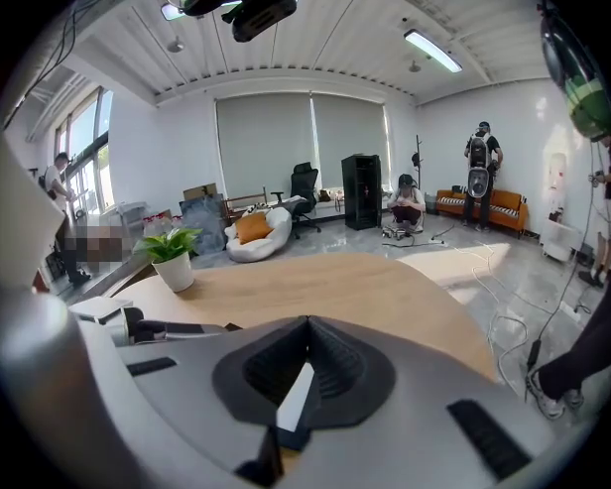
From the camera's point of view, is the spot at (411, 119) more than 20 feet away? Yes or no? no
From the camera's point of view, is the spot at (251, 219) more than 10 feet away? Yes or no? no
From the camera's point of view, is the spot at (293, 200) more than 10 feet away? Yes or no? no
